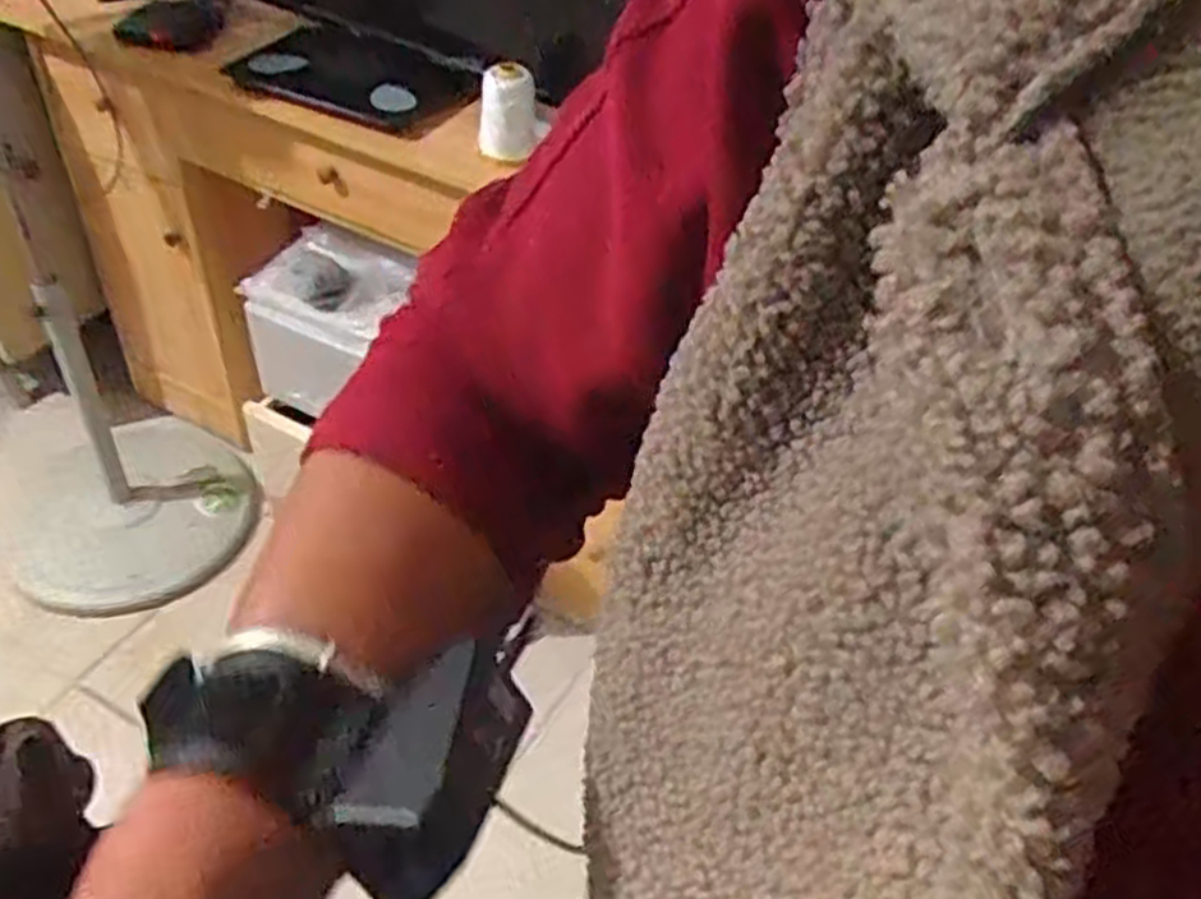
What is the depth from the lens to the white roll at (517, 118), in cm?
112.1
